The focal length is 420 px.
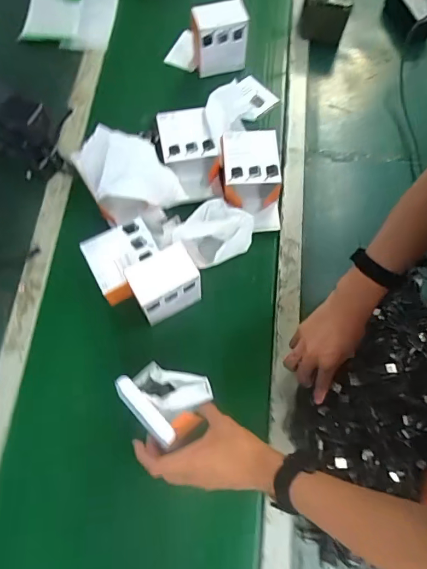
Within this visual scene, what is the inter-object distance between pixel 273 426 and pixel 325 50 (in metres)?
0.759

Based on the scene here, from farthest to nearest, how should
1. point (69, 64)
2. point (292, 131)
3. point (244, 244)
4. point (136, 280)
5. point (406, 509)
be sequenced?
1. point (69, 64)
2. point (292, 131)
3. point (244, 244)
4. point (136, 280)
5. point (406, 509)

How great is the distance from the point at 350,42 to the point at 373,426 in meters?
0.774

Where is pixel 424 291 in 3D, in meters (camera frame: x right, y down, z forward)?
(0.345, 0.012, 0.693)

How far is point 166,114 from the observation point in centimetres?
77.4

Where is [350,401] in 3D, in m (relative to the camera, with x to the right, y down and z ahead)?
(0.200, 0.172, 0.621)

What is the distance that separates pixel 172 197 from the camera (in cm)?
74.9

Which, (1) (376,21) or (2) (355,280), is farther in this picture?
(1) (376,21)

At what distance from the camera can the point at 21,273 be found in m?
0.752

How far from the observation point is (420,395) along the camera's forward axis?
1.983 ft

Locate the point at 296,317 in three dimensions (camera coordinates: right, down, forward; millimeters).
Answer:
(139, 55, 711)

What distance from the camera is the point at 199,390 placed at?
54.5 centimetres

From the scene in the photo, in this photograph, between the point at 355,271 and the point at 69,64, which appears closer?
the point at 355,271

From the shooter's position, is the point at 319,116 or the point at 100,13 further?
the point at 100,13

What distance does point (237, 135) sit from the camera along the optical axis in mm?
755

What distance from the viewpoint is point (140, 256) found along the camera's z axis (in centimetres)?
68.4

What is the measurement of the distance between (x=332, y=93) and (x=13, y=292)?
72.1cm

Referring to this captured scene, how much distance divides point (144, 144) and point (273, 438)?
51.8cm

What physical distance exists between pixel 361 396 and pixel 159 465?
30.6cm

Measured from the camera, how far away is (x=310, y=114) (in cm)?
83.0

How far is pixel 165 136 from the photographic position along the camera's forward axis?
0.804 m

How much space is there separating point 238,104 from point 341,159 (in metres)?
0.226

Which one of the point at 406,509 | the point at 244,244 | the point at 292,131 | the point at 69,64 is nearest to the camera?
the point at 406,509
